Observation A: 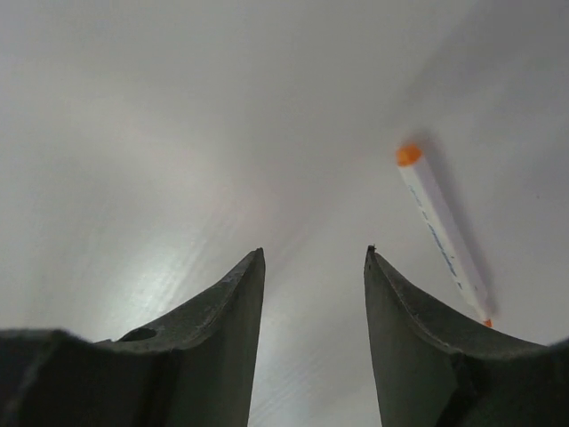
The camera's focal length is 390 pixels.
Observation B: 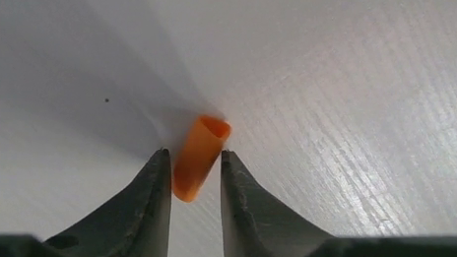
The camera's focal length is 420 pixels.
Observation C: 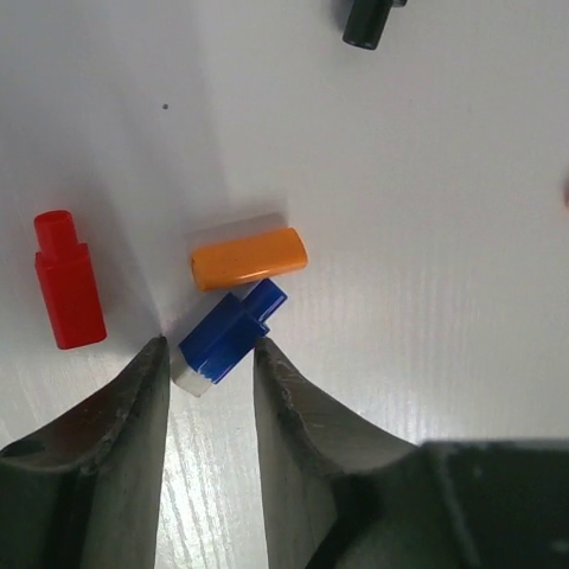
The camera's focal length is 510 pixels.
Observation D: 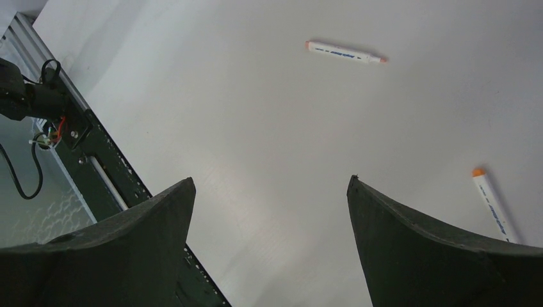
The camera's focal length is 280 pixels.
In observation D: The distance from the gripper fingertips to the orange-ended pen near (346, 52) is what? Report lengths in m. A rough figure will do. About 0.29 m straight-line.
